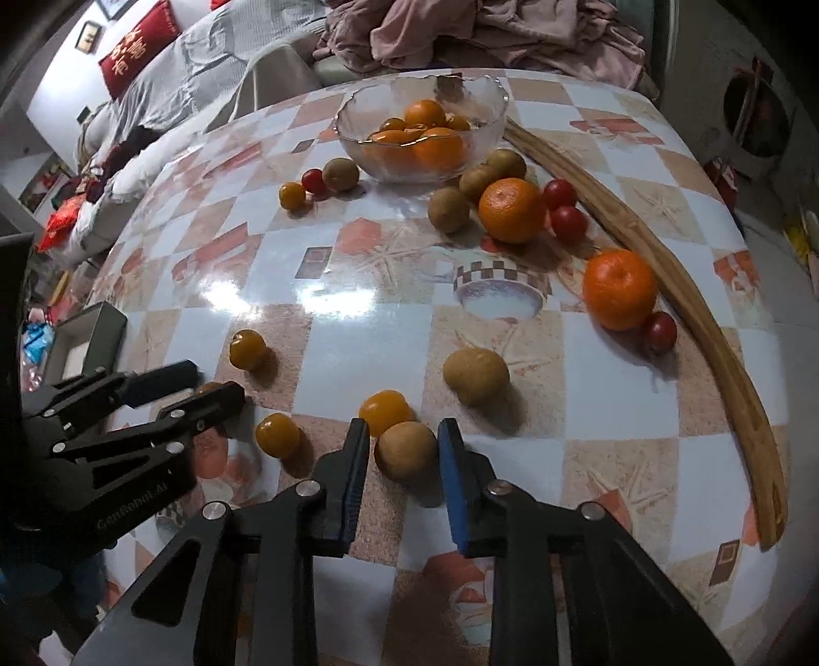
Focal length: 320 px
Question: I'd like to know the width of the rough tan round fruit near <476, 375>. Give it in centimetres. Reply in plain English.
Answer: The physical width of the rough tan round fruit near <476, 375> comes out to 2.5 centimetres.

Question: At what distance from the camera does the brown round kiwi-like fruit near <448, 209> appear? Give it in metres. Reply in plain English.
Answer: The brown round kiwi-like fruit near <448, 209> lies at roughly 0.160 metres from the camera.

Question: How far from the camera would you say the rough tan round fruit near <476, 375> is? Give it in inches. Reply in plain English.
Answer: Measured from the camera, the rough tan round fruit near <476, 375> is 4.7 inches away.

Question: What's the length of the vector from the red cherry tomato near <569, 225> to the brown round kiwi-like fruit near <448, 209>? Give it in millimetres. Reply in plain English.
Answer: The distance from the red cherry tomato near <569, 225> to the brown round kiwi-like fruit near <448, 209> is 69 millimetres.

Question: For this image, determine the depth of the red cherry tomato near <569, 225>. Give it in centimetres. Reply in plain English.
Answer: The z-distance from the camera to the red cherry tomato near <569, 225> is 14.6 centimetres.

